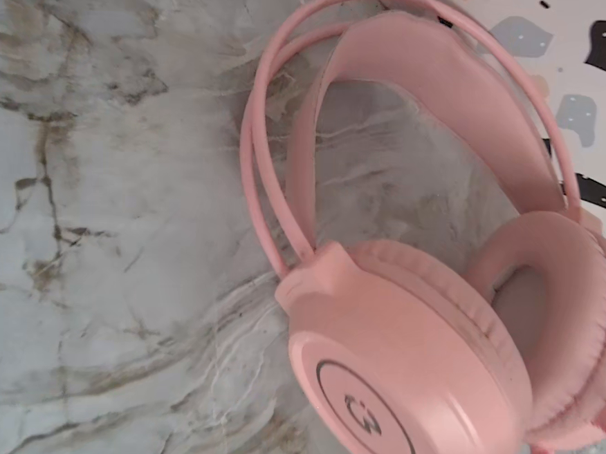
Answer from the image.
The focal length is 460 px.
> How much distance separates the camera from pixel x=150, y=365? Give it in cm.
20.2 centimeters.
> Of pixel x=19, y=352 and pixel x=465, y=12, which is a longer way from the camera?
Pixel x=465, y=12 is the more distant one.
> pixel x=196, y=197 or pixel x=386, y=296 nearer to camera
Pixel x=386, y=296 is nearer the lens.
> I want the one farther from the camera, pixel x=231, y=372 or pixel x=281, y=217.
Pixel x=231, y=372 is further away.
